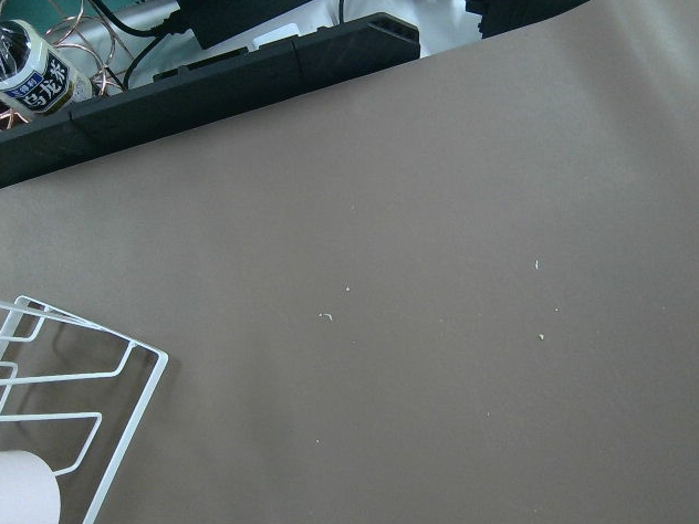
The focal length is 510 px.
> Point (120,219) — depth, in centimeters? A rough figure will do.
43cm from the camera.
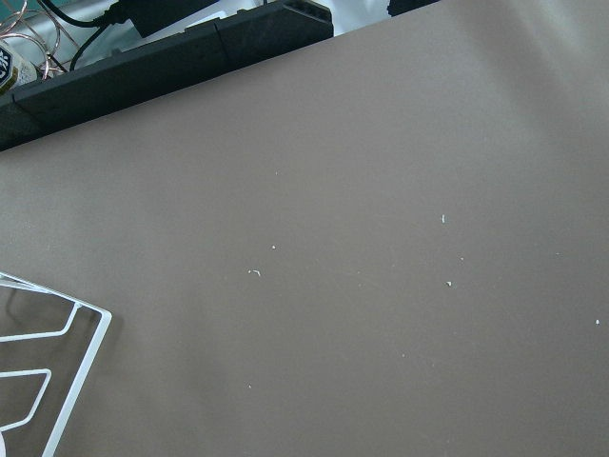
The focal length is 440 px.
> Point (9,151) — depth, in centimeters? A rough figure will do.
42cm from the camera.
